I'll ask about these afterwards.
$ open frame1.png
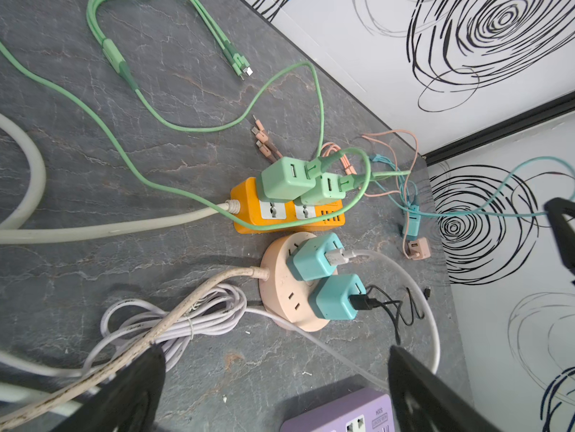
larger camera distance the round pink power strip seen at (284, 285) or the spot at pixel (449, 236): The spot at pixel (449, 236).
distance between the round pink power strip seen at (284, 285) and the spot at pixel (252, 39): 32.0 centimetres.
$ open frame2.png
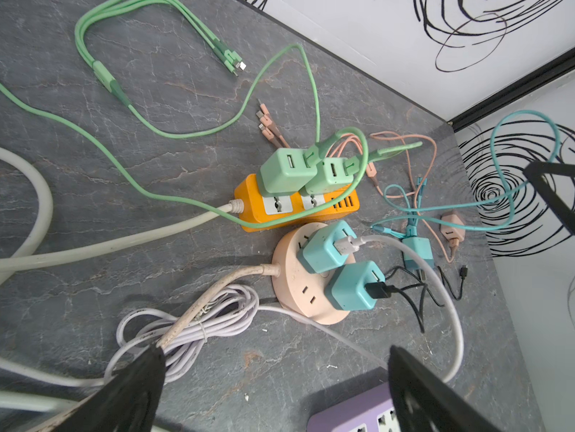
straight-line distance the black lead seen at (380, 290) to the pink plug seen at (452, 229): 34.8 centimetres.
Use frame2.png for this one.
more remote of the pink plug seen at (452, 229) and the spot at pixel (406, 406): The pink plug seen at (452, 229).
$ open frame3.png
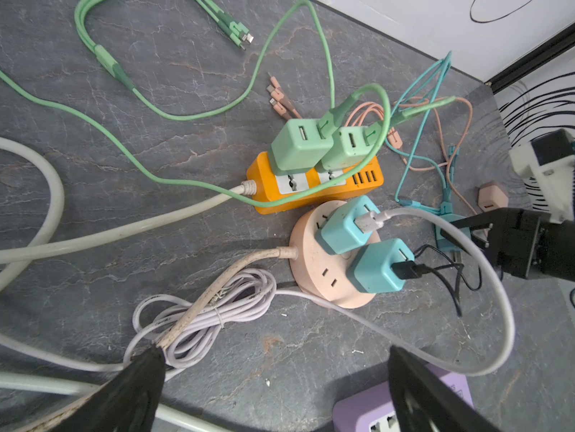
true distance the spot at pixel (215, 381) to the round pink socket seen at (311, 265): 11.7 centimetres.
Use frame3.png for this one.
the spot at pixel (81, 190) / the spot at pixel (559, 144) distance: 44.8 centimetres.
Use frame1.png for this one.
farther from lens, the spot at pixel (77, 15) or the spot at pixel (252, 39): The spot at pixel (252, 39).
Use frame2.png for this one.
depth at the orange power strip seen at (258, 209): 23.1 centimetres.
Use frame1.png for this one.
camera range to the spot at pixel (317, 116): 41.1 centimetres.
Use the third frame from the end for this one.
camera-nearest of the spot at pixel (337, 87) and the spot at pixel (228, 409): The spot at pixel (228, 409).
